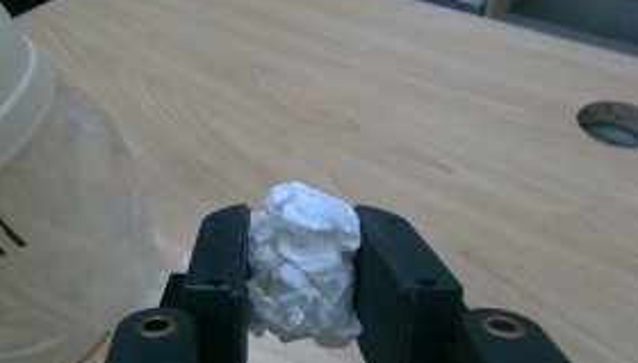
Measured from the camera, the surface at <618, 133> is 342 millimeters away.
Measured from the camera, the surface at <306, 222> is 92 millimeters away.
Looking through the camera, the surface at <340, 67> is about 411 millimeters away.
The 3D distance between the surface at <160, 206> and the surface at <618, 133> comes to 297 millimeters.
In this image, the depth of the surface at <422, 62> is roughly 410 millimeters.
